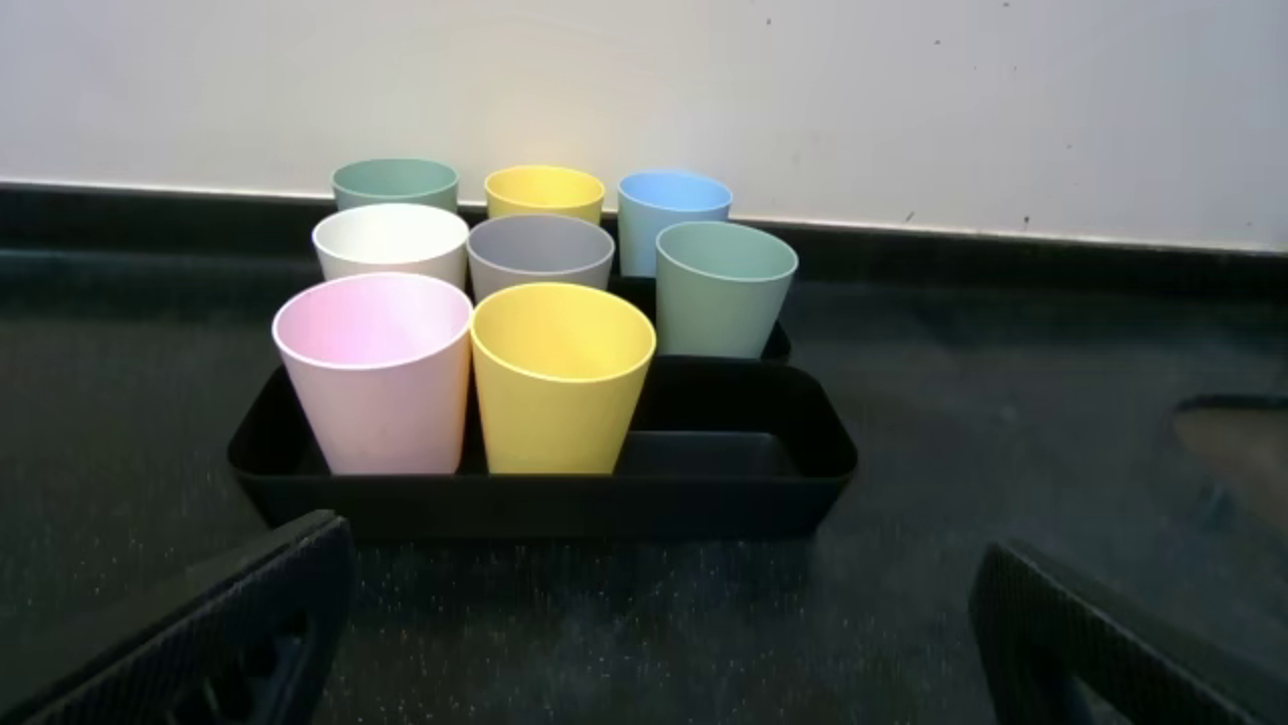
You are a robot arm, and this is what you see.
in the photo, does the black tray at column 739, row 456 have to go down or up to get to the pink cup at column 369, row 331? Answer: Up.
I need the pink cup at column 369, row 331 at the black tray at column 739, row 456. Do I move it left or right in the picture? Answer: Right.
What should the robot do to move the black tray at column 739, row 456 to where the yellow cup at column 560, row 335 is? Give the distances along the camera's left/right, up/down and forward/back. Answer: 9.2 centimetres to the left / 6.3 centimetres up / 3.9 centimetres back.
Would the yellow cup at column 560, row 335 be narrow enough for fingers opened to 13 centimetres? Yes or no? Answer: Yes.
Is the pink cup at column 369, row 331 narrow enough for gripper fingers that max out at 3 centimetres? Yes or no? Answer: No.
